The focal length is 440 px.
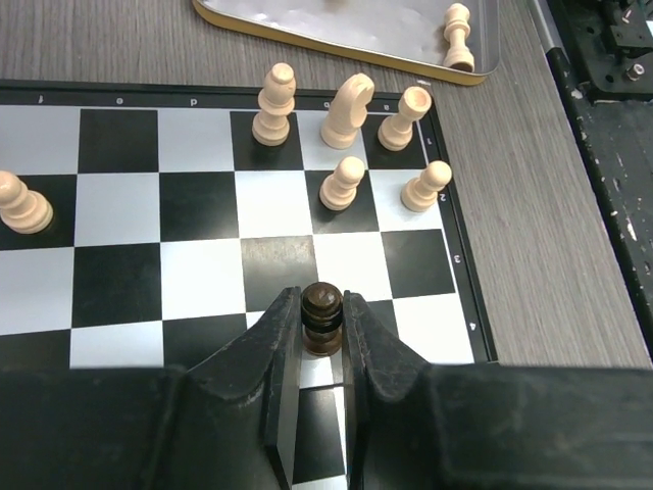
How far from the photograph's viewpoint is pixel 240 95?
211mm

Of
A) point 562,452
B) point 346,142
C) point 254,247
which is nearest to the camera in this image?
point 562,452

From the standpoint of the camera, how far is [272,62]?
242mm

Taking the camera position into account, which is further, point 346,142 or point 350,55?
point 350,55

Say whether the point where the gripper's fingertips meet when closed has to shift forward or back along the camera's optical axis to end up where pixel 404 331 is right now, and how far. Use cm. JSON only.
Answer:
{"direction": "forward", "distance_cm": 4.0}

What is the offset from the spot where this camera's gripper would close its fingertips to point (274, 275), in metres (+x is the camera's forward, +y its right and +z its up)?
(0.035, -0.019, 0.006)

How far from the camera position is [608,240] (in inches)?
9.99

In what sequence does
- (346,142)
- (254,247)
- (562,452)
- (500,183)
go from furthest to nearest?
(500,183) → (346,142) → (254,247) → (562,452)

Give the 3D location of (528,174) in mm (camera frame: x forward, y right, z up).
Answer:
(257, 118, 41)

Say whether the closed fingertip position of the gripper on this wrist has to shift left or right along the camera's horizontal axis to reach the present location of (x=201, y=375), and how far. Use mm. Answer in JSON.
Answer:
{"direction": "left", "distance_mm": 19}

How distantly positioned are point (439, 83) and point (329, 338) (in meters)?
0.189

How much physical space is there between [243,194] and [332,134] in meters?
0.050

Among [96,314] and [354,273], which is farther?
[354,273]

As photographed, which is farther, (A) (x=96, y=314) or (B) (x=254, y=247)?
(B) (x=254, y=247)

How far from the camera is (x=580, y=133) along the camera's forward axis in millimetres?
280

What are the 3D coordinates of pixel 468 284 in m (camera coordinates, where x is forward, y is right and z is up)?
(0.205, 0.066, -0.018)

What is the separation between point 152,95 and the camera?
201 millimetres

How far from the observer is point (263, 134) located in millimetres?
198

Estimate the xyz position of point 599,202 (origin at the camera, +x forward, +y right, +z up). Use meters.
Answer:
(0.268, 0.168, 0.026)

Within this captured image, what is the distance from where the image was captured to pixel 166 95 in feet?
0.663

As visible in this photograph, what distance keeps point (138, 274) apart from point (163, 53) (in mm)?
125

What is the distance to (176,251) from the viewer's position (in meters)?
0.178

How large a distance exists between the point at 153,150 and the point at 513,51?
23.9 cm

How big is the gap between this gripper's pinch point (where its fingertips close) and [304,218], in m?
0.056

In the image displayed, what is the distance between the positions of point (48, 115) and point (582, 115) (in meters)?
0.301

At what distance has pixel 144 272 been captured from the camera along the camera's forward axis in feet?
0.567

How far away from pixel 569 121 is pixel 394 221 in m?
0.166
